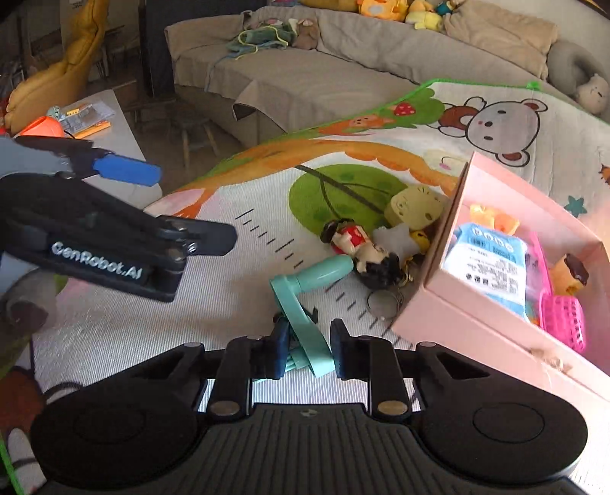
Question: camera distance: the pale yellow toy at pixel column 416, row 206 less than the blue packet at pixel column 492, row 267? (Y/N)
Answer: N

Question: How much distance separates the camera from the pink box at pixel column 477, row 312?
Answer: 12.9 cm

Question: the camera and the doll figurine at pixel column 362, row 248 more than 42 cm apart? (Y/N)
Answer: N

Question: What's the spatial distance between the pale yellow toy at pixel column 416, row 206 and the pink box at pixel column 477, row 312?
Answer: 12.8 cm

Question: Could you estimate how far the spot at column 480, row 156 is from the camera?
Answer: 23.8 cm

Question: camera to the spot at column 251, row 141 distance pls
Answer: 113.1 cm

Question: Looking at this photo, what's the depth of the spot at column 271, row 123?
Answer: 94.4 cm

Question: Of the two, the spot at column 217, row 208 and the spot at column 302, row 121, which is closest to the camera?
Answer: the spot at column 217, row 208

